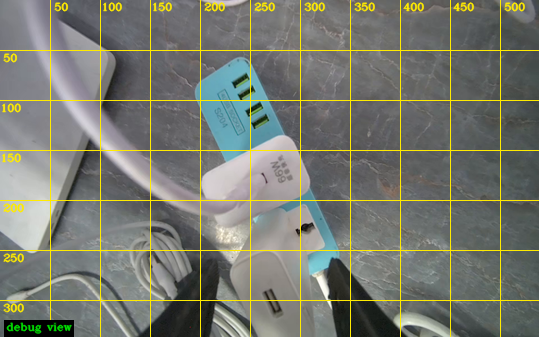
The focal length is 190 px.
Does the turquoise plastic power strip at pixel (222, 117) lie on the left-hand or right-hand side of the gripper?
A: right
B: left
B: left
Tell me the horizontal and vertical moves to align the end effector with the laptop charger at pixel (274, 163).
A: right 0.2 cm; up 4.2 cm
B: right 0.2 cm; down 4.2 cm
A: right 0.2 cm; up 4.2 cm
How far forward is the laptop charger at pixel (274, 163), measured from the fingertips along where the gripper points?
3.1 cm.
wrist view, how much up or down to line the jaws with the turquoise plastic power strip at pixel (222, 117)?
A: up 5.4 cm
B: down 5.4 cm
A: up 5.4 cm
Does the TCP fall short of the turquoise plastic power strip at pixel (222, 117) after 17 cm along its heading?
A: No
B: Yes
A: No
